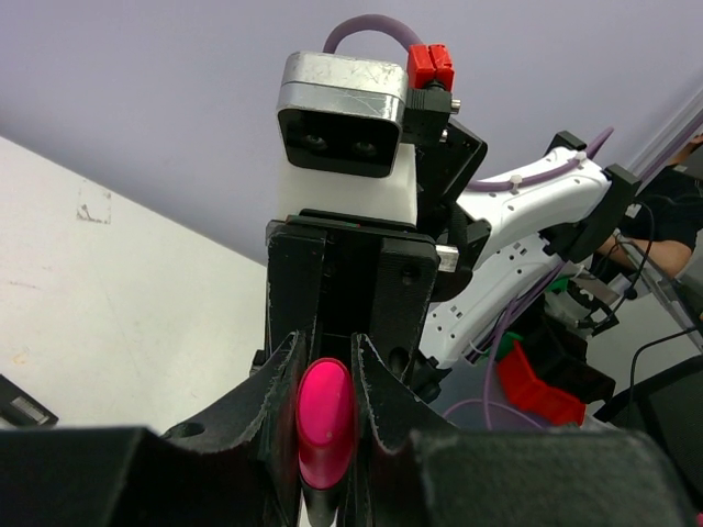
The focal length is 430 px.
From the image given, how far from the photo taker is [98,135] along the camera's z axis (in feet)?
2.35

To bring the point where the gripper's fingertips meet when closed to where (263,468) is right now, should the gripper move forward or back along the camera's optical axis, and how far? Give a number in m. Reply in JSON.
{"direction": "back", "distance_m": 0.090}

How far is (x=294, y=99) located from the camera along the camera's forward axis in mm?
136

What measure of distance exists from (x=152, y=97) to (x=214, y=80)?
0.355 ft

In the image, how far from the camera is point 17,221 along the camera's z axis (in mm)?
550

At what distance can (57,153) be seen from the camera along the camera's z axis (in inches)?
28.74

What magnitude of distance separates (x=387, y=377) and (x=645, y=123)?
0.81m

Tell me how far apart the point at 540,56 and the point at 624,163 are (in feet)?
0.80

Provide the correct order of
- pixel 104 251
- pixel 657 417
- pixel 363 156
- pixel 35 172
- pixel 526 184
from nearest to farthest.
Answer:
1. pixel 363 156
2. pixel 526 184
3. pixel 104 251
4. pixel 35 172
5. pixel 657 417

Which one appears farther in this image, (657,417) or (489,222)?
(657,417)

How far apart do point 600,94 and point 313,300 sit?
715 mm

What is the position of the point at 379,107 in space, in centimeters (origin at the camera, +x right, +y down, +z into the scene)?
(0.7, -5.1, 13.7)

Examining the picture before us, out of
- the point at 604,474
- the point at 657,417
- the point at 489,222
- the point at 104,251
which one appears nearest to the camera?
the point at 604,474

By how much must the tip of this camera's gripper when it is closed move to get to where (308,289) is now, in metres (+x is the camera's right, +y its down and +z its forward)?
(-0.011, -0.016, 0.015)

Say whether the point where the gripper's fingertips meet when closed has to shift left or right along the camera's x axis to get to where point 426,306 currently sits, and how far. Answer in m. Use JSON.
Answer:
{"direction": "right", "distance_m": 0.034}

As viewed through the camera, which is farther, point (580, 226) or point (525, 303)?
point (525, 303)

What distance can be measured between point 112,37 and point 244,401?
2.490 feet

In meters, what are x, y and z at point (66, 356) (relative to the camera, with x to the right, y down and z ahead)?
(-0.308, 0.094, 0.447)

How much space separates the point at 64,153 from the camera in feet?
2.40

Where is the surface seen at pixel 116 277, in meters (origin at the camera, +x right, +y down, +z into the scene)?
(-0.323, 0.014, 0.569)

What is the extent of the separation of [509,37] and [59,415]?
0.74 meters

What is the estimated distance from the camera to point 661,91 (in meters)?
0.68

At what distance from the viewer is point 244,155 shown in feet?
2.40

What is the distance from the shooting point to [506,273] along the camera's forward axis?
49.6cm

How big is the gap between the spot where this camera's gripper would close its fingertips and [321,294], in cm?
3.1

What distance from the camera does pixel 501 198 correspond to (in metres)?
0.36

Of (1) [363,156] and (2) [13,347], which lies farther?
(2) [13,347]
